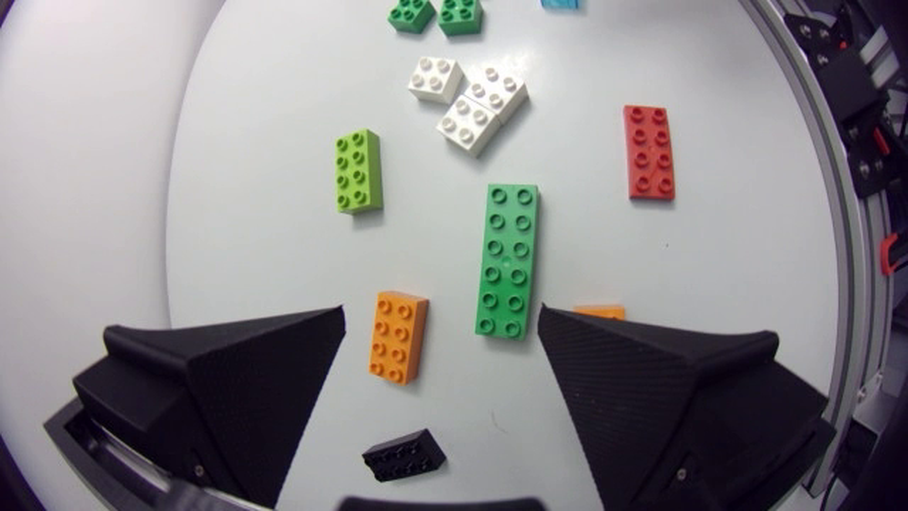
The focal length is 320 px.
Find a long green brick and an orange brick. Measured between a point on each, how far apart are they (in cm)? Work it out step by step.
Long green brick: pixel (510, 259), depth ≈ 19.0 cm
Orange brick: pixel (395, 337), depth ≈ 21.1 cm
Offset across the image ≈ 9.1 cm
Depth offset = 21.1 - 19.0 = 2.1 cm
Total distance = √(offset across the image² + depth offset²) = √(9.1² + 2.1²) = 9.3 cm
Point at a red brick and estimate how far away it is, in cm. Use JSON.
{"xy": [649, 151], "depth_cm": 16.9}
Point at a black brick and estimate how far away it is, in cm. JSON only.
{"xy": [402, 454], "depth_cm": 20.2}
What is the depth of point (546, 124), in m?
0.21
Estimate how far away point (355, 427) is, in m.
0.24
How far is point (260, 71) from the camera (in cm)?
35.2
